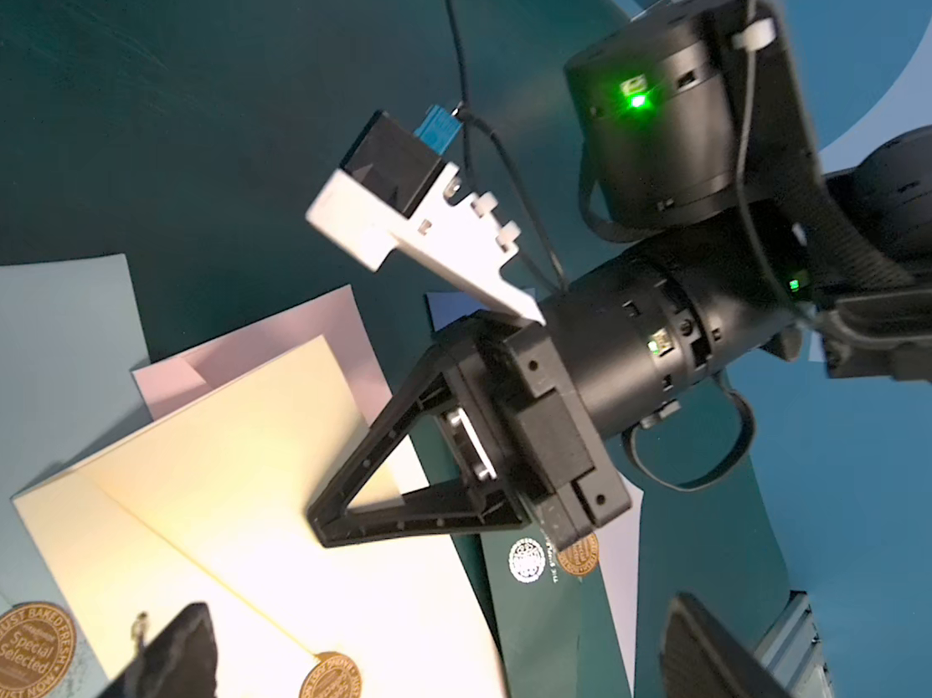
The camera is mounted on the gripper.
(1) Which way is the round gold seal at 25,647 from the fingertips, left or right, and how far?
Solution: Left 12.1 cm.
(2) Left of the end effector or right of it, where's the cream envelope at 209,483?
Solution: Left.
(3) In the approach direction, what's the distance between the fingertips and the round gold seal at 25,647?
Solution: 4.0 cm.
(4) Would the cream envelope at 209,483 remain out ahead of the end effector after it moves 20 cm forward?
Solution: No.
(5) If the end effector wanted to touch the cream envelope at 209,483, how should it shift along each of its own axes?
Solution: Left 8.5 cm; down 6.5 cm; forward 9.3 cm.
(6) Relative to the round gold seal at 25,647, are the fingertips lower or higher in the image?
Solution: Higher.
